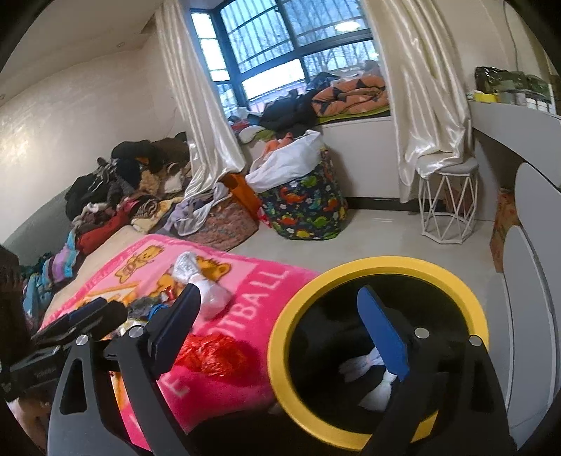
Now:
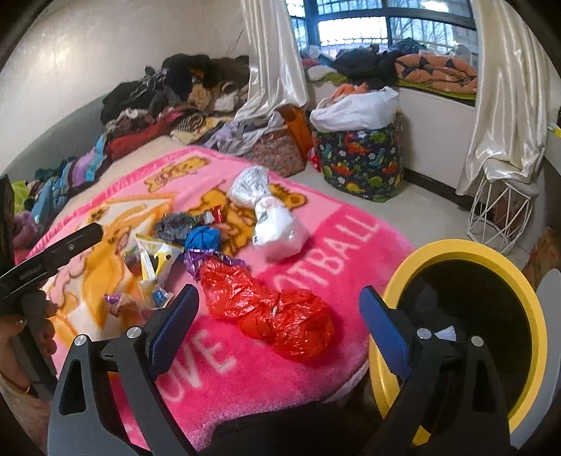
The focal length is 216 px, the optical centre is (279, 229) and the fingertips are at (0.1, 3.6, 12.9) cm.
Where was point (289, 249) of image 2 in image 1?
[215, 309]
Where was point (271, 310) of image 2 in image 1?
[198, 350]
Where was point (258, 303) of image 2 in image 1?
[191, 347]
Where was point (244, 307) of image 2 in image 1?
[184, 351]
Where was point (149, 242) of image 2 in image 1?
[125, 321]
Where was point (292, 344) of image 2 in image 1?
[209, 368]
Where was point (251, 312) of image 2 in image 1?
[188, 354]
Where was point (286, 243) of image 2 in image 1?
[210, 305]
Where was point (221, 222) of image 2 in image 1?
[173, 298]
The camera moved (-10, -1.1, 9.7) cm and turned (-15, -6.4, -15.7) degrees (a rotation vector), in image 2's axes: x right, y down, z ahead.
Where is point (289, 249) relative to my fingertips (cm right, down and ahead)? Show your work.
Match in image 1: (215, 309)
Lens distortion: too large to triangulate
Depth ≈ 26.2 cm
Right of the camera = (x − centre x) × depth ÷ focal length = (289 − 279) × 26.2 ÷ 216 = 1.2 cm
Down from the camera = (y − centre y) × depth ÷ focal length = (249 − 229) × 26.2 ÷ 216 = 2.4 cm
From the fingertips = (right, down, depth) − fingertips = (1.2, 2.4, 26.2) − (0.1, 3.6, 12.9) = (1.1, -1.2, 13.3) cm
If I closed now, would that point be between the fingertips? no
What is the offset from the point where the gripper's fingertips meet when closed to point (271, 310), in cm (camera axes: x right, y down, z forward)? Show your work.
Match in image 1: (198, 350)
Lens distortion: too large to triangulate
Depth ≈ 17.9 cm
Right of the camera ≈ -0.6 cm
Down from the camera ≈ 7.0 cm
From the fingertips = (right, down, depth) − fingertips = (-0.6, 7.0, 17.9) − (0.1, 3.6, 12.9) = (-0.7, 3.4, 5.0) cm
If I closed now, would that point be between the fingertips? no
